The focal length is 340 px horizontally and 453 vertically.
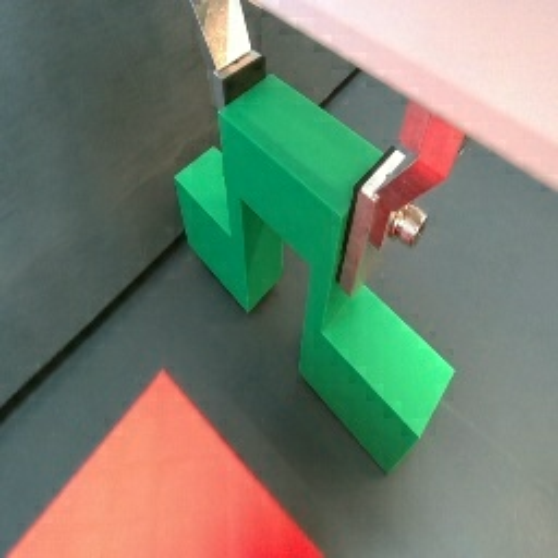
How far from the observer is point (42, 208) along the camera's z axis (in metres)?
0.20

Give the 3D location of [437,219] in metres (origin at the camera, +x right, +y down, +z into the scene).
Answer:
(0.122, -0.035, 0.253)

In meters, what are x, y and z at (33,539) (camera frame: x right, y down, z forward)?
(-0.077, 0.063, 0.110)

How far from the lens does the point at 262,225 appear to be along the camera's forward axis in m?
0.20

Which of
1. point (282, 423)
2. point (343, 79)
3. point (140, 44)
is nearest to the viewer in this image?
point (282, 423)

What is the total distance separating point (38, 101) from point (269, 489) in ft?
0.68

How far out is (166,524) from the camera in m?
0.11

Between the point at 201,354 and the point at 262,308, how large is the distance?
4.4cm

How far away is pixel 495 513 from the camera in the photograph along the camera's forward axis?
159 millimetres

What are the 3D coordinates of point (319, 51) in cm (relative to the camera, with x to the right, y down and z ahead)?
(4.4, -16.3, 32.1)

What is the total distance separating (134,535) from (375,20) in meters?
0.13

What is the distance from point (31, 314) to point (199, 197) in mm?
107

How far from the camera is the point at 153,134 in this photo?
233mm

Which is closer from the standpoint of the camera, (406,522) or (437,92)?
(437,92)

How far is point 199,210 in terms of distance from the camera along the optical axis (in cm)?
21.6

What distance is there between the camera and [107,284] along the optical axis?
0.21 meters

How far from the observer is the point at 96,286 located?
20.9cm

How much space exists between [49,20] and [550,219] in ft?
1.15

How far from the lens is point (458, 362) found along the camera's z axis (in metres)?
0.20

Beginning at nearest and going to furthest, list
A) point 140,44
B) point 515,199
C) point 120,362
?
point 120,362, point 140,44, point 515,199

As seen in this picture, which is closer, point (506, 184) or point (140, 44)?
point (140, 44)

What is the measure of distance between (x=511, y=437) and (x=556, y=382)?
0.04m

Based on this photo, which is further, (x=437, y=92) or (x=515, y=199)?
(x=515, y=199)
